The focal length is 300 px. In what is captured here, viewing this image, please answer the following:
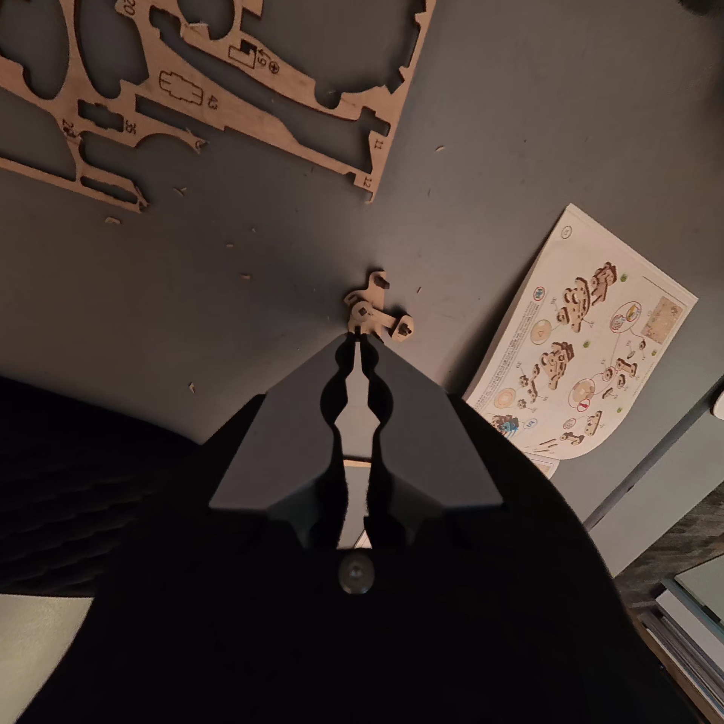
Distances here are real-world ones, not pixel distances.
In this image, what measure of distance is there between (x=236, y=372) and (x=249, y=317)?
31mm

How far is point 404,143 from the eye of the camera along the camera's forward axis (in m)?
0.13

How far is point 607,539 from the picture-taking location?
0.36 metres

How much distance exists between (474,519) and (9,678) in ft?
1.27

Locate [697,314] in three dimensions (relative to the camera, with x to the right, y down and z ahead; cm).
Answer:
(23.7, -3.4, 21.5)

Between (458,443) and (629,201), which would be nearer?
(458,443)

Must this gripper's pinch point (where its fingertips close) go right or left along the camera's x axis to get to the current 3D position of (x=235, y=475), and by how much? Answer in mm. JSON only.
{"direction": "left", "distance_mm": 28}

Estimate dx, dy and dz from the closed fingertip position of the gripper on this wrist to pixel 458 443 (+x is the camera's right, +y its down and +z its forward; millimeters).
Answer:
(27, 34, -75)

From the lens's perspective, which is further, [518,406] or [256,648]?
[518,406]

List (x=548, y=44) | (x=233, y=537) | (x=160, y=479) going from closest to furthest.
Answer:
(x=233, y=537), (x=548, y=44), (x=160, y=479)

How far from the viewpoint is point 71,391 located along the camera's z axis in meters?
0.14

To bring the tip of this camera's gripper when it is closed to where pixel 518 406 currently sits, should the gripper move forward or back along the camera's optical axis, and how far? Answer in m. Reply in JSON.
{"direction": "forward", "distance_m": 0.042}

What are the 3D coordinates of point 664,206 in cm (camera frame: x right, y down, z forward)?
(16.7, -8.6, 16.8)

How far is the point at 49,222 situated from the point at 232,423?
108mm

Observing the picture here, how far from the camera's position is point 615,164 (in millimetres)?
151

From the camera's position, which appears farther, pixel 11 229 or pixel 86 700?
pixel 11 229

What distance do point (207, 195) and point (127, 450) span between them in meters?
0.12

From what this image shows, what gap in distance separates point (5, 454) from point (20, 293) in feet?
0.23

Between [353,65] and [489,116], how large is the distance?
6.0cm

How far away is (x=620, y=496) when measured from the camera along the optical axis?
1.047 ft

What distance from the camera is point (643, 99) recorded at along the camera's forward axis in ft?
0.46

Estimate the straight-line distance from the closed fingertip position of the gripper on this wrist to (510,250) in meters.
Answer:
0.09

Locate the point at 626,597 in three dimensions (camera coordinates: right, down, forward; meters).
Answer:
(2.456, 2.180, 2.816)

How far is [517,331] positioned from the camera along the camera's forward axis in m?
0.17

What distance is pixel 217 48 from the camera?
0.10m

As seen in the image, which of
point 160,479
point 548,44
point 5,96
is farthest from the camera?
point 160,479

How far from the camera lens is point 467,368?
0.19 metres
